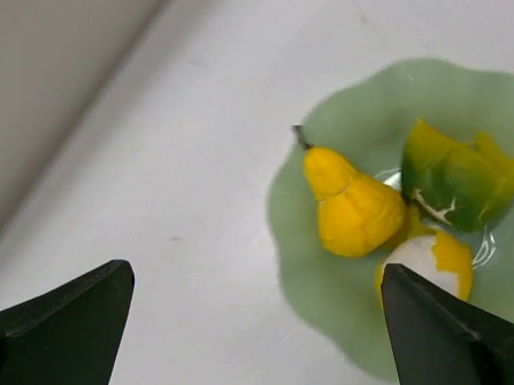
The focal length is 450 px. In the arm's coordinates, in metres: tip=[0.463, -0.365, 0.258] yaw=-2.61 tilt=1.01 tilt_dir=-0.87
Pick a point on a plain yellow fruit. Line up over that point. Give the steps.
Plain yellow fruit: at (360, 210)
Spot straight below the gripper: (336, 269)
Error right in the image ~ 0.022 m
Error up in the image ~ 0.040 m
Image right, in the arm's axes = (cos(yaw), sin(yaw)) = (cos(-2.61), sin(-2.61)) = (-0.862, -0.507)
Image up, in the arm's axes = (-sin(yaw), cos(yaw)) = (0.507, -0.862)
Move = error right * image right + error up * image up = 0.022 * (-0.862, -0.507) + 0.040 * (0.507, -0.862) = (0.001, -0.046) m
New position = tip + move = (0.463, -0.365) + (0.001, -0.046) = (0.464, -0.411) m
Length of the move = sqrt(0.001**2 + (-0.046)**2) = 0.046 m
Lined up before the move (within 0.02 m)? 0.046 >= 0.02, so no
